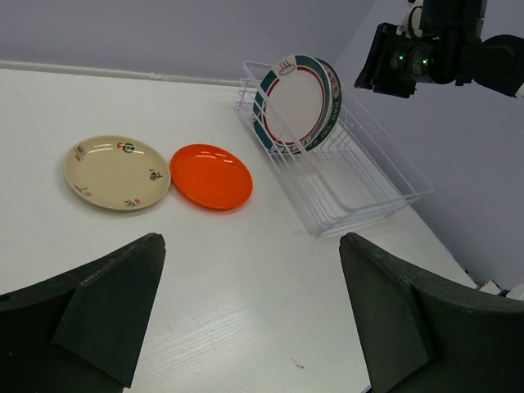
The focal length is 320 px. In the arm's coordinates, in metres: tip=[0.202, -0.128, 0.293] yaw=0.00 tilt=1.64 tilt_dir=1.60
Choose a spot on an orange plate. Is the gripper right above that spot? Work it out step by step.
Orange plate: at (208, 173)
Spot straight below the gripper: (149, 383)
Offset right in the image ~ 0.026 m
Offset up in the image ~ 0.343 m
Image right, in the arm's axes = (cos(yaw), sin(yaw)) = (cos(0.00), sin(0.00)) = (1.000, 0.000)
Image up, in the arm's axes = (-sin(yaw), cos(yaw)) = (0.000, 1.000)
Move = offset right * image right + offset up * image up = 0.026 * (1.000, 0.000) + 0.343 * (0.000, 1.000) = (0.026, 0.343) m
Target = tip + move = (0.202, -0.128) + (0.026, 0.343) = (0.228, 0.215) m
Distance to move = sqrt(0.026**2 + 0.343**2) = 0.344 m
Lined up (within 0.02 m)? 0.344 >= 0.02, so no
